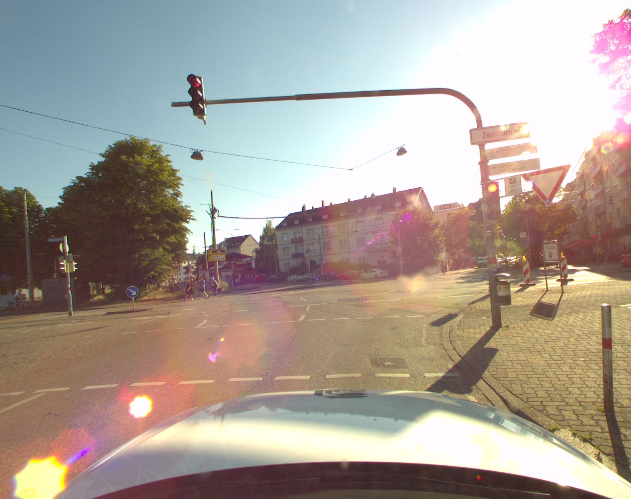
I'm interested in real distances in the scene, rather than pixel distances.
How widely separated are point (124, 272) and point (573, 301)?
35407 mm

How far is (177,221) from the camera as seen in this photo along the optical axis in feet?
112

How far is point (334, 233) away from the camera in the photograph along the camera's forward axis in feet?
243

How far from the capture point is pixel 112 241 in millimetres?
30912

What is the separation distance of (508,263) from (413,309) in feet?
163

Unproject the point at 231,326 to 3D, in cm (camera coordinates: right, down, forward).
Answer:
(-238, 219, 929)

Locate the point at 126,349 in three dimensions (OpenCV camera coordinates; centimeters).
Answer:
(-418, 222, 738)

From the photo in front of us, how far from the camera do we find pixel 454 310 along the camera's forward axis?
374 inches

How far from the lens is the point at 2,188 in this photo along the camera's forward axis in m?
40.3

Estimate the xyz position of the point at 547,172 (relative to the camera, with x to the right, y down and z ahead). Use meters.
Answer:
(4.61, -1.50, 6.17)

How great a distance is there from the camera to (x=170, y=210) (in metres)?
33.2

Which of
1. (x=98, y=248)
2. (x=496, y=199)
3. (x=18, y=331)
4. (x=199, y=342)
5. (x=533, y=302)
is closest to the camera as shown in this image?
(x=496, y=199)

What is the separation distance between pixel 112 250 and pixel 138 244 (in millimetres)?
3763

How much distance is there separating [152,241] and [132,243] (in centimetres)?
222

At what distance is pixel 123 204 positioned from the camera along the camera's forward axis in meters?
30.5

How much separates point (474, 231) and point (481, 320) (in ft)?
242

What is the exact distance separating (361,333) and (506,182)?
14.6 ft

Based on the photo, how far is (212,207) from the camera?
1349 inches

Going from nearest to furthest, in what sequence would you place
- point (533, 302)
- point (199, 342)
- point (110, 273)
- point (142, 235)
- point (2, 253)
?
point (199, 342), point (533, 302), point (142, 235), point (110, 273), point (2, 253)

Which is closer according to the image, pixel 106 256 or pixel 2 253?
pixel 106 256

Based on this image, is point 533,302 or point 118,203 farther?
point 118,203

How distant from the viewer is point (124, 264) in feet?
105
